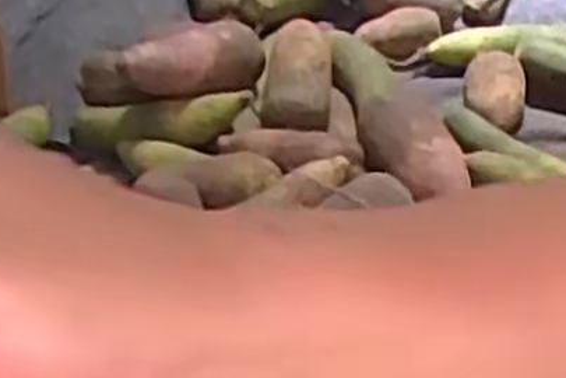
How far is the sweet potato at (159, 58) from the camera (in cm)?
117.9
